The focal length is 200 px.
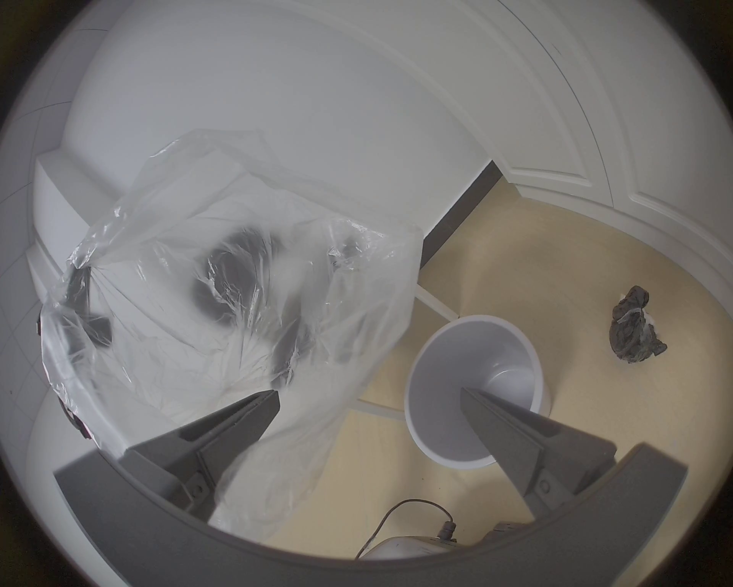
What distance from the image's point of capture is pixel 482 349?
13.70 inches

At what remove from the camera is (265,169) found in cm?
64.0

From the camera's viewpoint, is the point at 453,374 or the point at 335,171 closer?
the point at 453,374

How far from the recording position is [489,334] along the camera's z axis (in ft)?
0.98

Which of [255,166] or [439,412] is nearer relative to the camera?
[439,412]

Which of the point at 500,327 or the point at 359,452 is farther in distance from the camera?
the point at 359,452

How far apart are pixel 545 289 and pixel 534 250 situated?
0.14 meters

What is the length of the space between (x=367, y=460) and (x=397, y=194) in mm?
1040

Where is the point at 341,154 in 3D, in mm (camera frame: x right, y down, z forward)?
(-91, -528, 648)

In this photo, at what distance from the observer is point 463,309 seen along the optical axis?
2.018 ft

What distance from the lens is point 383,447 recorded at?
1.894ft

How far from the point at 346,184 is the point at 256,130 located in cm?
42.0

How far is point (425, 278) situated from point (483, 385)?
0.55m

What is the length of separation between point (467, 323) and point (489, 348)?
0.336ft

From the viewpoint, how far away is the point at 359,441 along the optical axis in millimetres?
683

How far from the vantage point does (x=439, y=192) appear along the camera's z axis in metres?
0.75

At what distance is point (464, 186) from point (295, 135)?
0.72 meters

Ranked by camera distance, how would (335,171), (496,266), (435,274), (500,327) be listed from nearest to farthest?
(500,327)
(496,266)
(335,171)
(435,274)

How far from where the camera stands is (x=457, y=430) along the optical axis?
32.2 cm

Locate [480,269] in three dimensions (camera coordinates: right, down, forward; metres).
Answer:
(0.405, -0.085, 0.626)

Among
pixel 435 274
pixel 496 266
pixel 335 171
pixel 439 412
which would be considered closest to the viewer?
pixel 439 412

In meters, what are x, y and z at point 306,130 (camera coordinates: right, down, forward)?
(-0.216, -0.608, 0.583)

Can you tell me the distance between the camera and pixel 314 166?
664 mm
